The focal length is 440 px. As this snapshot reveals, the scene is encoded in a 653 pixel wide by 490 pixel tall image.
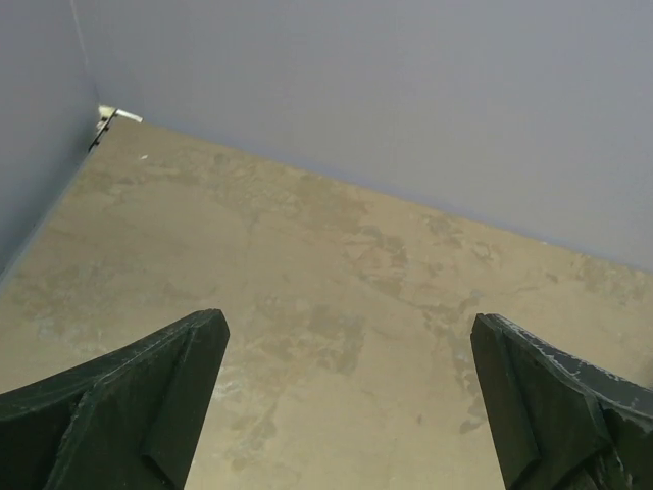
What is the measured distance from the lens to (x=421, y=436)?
501 millimetres

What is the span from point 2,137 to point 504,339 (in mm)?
542

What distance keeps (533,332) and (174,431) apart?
611 mm

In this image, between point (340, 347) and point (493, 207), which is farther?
point (493, 207)

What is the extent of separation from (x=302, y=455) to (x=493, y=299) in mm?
349

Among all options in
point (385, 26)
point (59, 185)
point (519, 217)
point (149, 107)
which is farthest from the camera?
point (519, 217)

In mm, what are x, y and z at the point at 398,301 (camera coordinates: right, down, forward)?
(99, 77, 590)

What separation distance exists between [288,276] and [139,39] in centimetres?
34.2

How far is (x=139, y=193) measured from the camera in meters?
0.588

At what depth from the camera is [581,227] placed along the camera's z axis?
0.680m

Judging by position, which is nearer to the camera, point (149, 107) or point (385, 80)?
point (385, 80)

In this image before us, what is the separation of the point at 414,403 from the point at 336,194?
1.041ft

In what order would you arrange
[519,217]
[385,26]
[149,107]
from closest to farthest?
[385,26] → [149,107] → [519,217]

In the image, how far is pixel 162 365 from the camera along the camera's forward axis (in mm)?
107

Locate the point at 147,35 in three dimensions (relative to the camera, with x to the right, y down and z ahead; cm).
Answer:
(-21.4, -25.3, 55.1)

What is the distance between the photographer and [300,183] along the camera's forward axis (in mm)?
659

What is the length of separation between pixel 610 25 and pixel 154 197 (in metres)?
0.569

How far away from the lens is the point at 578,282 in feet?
2.255

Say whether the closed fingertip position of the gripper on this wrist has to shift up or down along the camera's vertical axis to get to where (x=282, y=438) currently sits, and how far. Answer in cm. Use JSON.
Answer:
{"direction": "down", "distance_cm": 18.0}

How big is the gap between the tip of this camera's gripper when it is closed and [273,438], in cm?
37.1

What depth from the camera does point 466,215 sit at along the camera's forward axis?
705 millimetres

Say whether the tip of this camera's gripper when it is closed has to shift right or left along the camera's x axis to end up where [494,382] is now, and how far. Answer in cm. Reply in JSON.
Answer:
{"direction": "right", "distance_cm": 4.1}

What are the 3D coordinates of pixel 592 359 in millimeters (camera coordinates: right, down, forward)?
(397, 172, 612)

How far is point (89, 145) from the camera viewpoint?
2.115 ft

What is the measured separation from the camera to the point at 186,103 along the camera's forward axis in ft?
2.043

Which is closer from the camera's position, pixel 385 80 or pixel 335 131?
pixel 385 80

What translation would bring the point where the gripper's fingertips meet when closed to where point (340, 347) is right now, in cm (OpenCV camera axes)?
(1.1, 10.0, 38.9)
